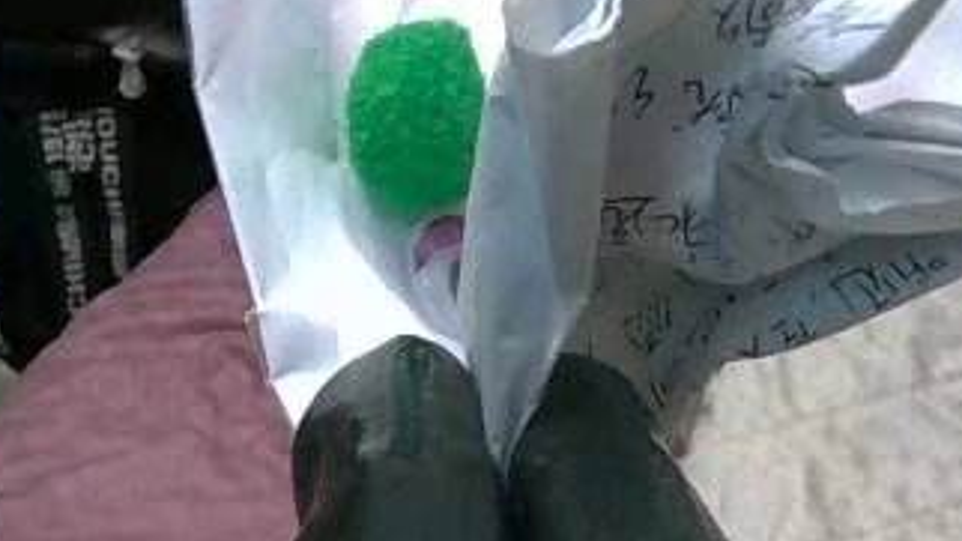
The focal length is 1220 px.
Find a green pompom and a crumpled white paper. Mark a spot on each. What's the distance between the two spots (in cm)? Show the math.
Green pompom: pixel (413, 103), depth ≈ 12.0 cm
Crumpled white paper: pixel (781, 61), depth ≈ 10.3 cm
Gap in the image plane ≈ 3.1 cm
Depth gap = 12.0 - 10.3 = 1.7 cm
Straight-line distance = √(gap in the image plane² + depth gap²) = √(3.1² + 1.7²) = 3.5 cm
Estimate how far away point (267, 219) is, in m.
0.118
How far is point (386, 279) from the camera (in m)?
0.115
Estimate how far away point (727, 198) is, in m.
0.110
